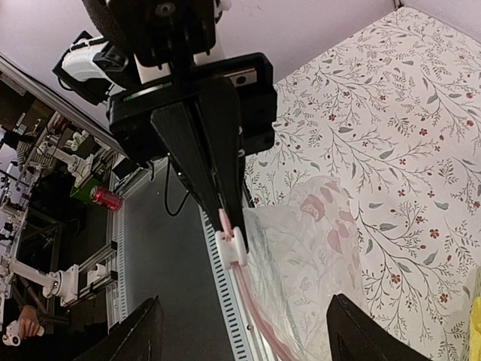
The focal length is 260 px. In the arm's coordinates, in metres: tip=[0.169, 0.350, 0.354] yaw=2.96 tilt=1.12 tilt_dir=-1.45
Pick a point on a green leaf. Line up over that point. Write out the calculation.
Green leaf: at (430, 259)
Where the gripper would land: (362, 313)
Gap right in the image ≈ 0.125 m
Gap up in the image ≈ 0.055 m
Image right, in the arm's axes = (cos(yaw), sin(yaw)) = (cos(2.96), sin(2.96)) = (-0.984, 0.181)
Image up, in the arm's axes = (-sin(yaw), cos(yaw)) = (-0.181, -0.984)
Move = gap right × image right + gap up × image up = 0.125 × (-0.984, 0.181) + 0.055 × (-0.181, -0.984) = (-0.133, -0.031) m
New position = tip + move = (0.169, 0.350) + (-0.133, -0.031) = (0.036, 0.319) m
Length of the move = √((-0.133)² + (-0.031)²) = 0.137 m
Already lined up (within 0.02 m)? 0.137 ≥ 0.02, so no
